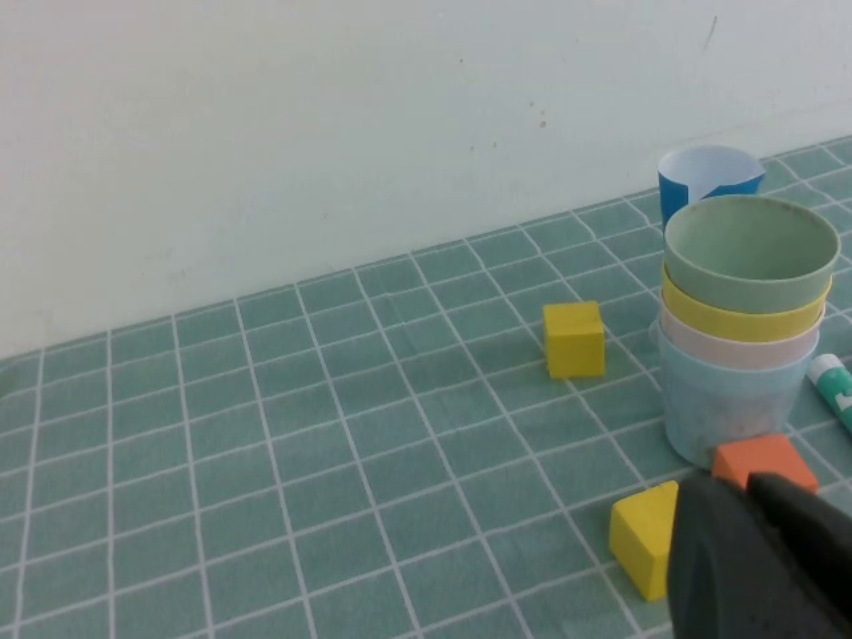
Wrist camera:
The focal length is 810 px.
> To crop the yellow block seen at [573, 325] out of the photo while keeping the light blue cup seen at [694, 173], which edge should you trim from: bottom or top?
Bottom.
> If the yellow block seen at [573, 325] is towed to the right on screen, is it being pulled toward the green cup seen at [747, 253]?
Yes.
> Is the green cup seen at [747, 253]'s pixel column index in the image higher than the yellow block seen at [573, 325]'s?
Yes.
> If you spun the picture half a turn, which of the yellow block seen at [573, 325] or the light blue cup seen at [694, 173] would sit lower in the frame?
The light blue cup.
